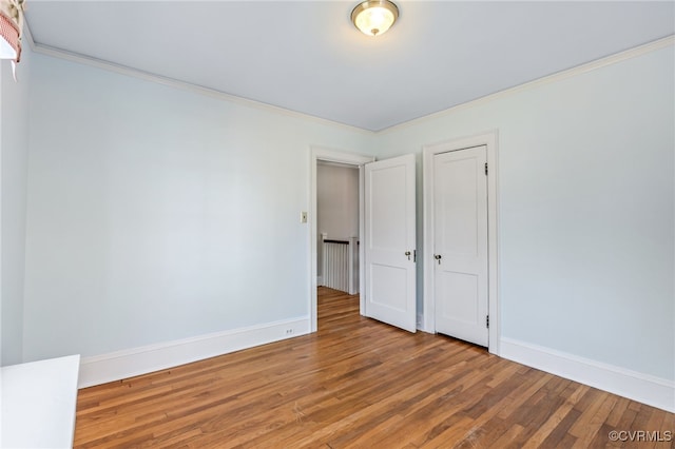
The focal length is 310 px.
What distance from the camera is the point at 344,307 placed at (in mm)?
4664

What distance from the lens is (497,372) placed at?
8.63 feet

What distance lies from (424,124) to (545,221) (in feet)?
5.60

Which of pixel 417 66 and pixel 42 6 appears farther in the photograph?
pixel 417 66

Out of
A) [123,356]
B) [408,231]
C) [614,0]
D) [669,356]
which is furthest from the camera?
[408,231]

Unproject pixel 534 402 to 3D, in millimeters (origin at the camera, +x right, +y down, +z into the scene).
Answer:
(1402, 1267, 2193)

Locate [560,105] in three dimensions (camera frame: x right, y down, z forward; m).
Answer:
(1.87, -1.00, 2.59)

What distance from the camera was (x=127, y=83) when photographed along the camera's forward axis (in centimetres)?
253

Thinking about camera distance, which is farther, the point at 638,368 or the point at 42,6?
the point at 638,368

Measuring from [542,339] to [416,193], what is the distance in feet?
6.33

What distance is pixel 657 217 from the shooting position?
214 cm

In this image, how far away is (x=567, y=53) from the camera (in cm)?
228

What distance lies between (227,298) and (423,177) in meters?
2.54

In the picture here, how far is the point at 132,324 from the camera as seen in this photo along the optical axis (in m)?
2.54

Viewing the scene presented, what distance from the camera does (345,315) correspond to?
4.25 meters

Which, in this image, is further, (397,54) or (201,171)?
(201,171)

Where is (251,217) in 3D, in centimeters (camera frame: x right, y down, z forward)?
(-89, -7, 319)

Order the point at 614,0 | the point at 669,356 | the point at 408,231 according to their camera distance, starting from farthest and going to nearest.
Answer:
1. the point at 408,231
2. the point at 669,356
3. the point at 614,0

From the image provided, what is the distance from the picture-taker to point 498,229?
2.98 m

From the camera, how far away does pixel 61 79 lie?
2289 mm

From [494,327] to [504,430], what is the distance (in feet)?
4.10

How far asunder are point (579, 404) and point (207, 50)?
369 cm

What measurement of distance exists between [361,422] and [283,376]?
85 cm
